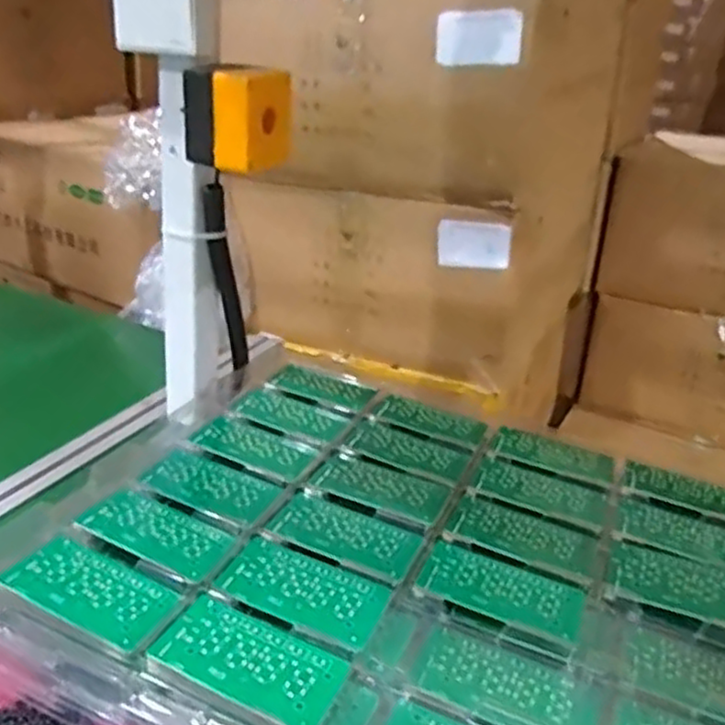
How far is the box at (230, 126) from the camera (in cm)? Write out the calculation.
Edge pixels: (237, 65), (237, 174)
Actual size ~ 9.4 cm
Apparent size = 174 - 65 = 109 px
Focal length ~ 740 px
Distance from the camera = focal length * actual size / apparent size = 740 * 9.4 / 109 = 63.8 cm
